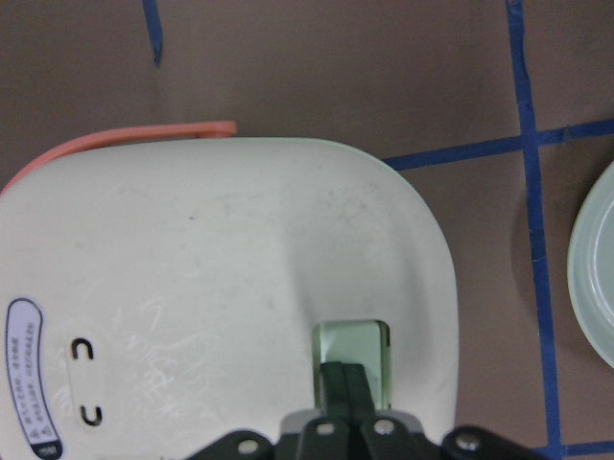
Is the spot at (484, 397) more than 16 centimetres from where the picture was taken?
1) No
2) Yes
2
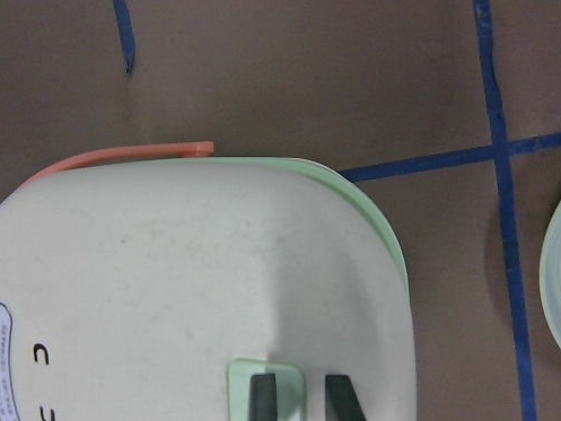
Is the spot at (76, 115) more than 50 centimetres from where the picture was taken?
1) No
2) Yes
1
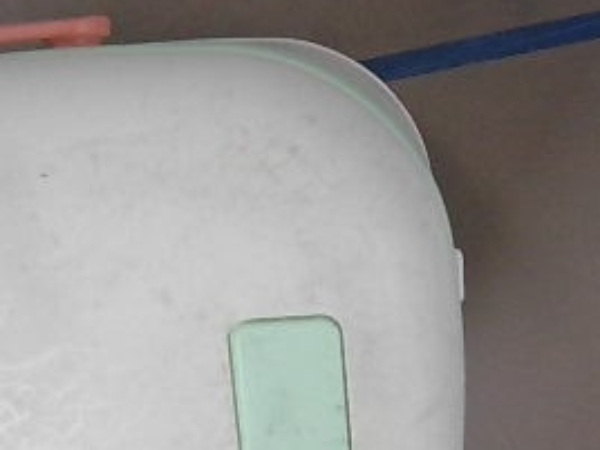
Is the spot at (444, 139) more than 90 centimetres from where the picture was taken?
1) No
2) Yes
1
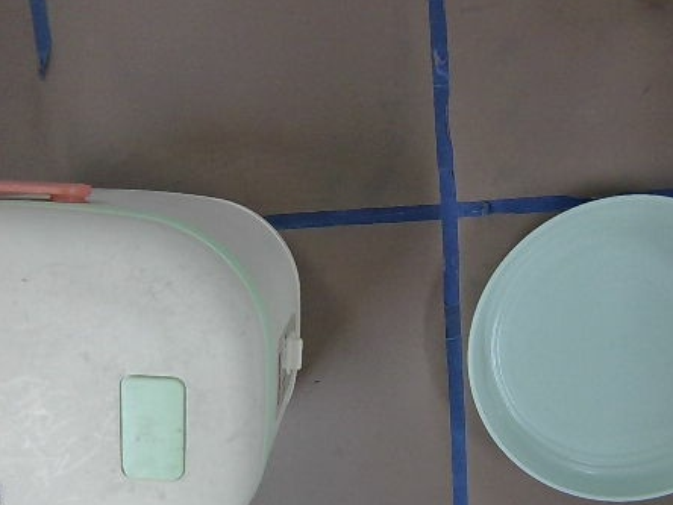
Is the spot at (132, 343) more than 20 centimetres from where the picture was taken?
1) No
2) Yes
2
